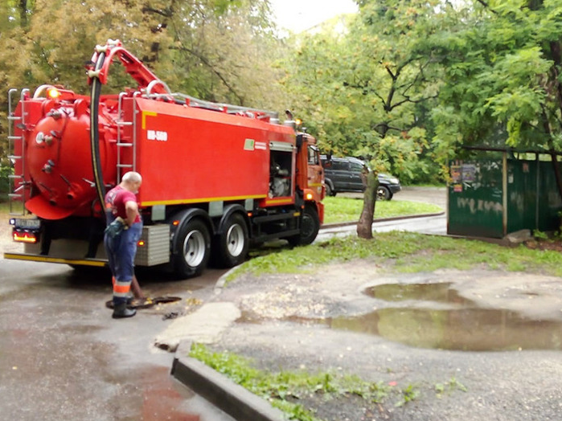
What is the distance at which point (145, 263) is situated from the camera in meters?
9.03

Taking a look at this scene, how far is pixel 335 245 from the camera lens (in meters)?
13.1

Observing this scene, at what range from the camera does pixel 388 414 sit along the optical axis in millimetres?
4351

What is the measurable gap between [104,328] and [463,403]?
430cm

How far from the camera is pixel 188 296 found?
29.8 feet

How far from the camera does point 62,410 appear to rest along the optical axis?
15.4ft

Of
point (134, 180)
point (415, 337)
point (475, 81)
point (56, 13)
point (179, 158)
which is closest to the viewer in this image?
point (415, 337)

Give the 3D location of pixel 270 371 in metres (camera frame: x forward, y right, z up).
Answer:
(5.34, -0.09, -1.41)

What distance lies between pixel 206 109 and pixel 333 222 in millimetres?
9616

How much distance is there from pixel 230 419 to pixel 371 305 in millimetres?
3744

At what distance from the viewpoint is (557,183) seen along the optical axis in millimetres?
15352

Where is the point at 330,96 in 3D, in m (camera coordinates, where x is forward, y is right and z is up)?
(13.35, 1.08, 2.48)

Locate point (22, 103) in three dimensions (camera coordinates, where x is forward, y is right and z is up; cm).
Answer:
(930, -393, 164)

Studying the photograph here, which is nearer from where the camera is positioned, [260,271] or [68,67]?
[260,271]

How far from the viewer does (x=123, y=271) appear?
7588mm

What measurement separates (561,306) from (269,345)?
4177 mm

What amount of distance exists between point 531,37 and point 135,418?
10.9 m

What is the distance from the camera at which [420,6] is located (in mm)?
13068

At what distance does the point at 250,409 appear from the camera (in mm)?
4478

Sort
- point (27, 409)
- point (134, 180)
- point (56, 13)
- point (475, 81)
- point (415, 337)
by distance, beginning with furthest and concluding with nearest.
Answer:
point (56, 13), point (475, 81), point (134, 180), point (415, 337), point (27, 409)

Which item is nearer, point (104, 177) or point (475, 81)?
point (104, 177)

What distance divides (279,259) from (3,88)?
13106mm
